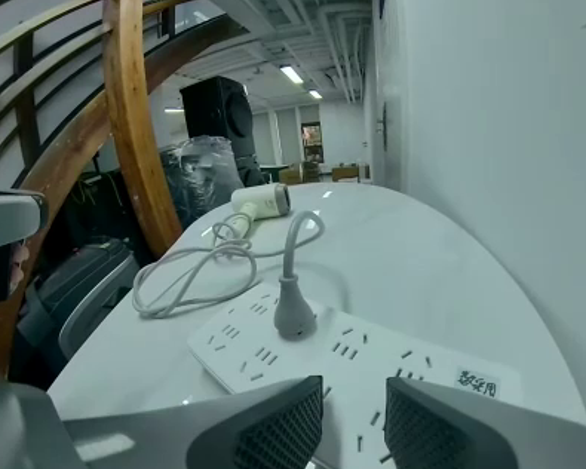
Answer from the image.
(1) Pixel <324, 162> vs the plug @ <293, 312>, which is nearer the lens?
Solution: the plug @ <293, 312>
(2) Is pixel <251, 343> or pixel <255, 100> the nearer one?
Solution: pixel <251, 343>
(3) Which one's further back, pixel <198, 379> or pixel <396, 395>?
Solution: pixel <198, 379>
